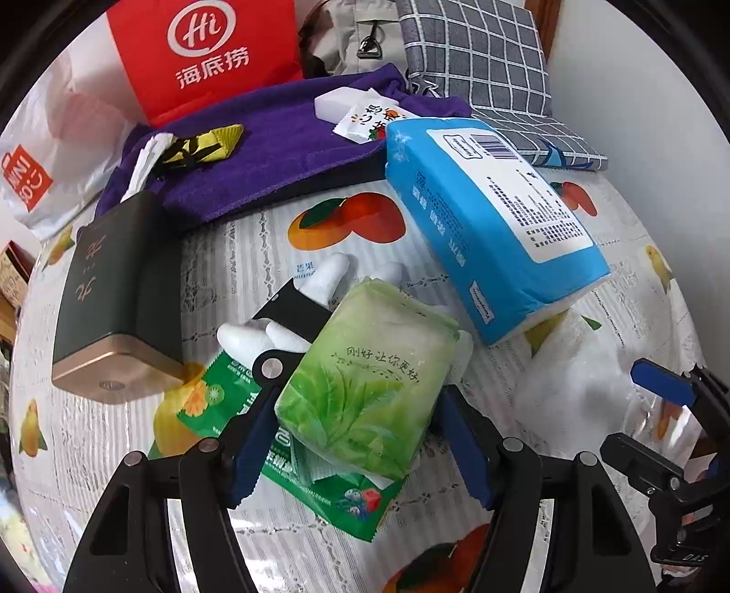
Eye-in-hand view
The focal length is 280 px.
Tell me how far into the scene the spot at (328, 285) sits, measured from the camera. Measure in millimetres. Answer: It's about 150 millimetres away.
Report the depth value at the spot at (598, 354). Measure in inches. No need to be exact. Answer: That's 6 inches.
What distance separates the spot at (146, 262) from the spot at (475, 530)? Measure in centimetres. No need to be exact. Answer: About 24 centimetres.
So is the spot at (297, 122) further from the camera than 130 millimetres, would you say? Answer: Yes
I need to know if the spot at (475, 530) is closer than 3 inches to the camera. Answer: No
